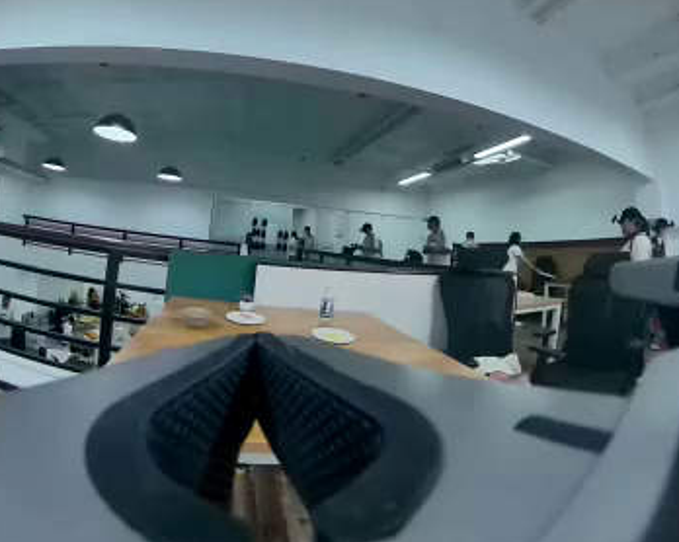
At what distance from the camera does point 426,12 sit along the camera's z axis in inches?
68.16

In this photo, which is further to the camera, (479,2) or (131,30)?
(479,2)

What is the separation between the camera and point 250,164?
215.41 inches

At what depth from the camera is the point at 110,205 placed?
4.60 meters

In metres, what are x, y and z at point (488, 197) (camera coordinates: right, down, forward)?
(3.157, -1.367, 6.018)

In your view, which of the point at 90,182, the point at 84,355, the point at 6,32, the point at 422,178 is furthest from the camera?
the point at 422,178

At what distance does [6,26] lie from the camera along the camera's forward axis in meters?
0.65

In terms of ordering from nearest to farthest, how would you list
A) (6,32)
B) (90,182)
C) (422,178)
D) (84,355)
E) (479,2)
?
1. (6,32)
2. (479,2)
3. (84,355)
4. (90,182)
5. (422,178)

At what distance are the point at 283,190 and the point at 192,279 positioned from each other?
4.76 m

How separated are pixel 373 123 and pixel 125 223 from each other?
204.32 inches

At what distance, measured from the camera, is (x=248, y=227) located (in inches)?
230.91

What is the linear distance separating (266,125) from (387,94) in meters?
3.46

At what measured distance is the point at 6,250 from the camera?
3613 millimetres

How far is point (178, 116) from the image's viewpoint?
3938 mm

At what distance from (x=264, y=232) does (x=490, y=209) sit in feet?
15.45

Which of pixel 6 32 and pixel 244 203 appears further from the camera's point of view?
pixel 244 203

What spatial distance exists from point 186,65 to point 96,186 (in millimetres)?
5020

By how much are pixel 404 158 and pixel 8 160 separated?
7.96m

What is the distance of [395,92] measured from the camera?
5.871 feet

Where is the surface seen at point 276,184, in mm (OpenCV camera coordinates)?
(-1257, -1758, 5724)

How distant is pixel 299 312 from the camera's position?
1410mm

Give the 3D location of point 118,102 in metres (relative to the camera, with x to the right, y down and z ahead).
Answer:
(-3.474, -2.606, 3.240)

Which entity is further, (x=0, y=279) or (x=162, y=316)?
(x=0, y=279)
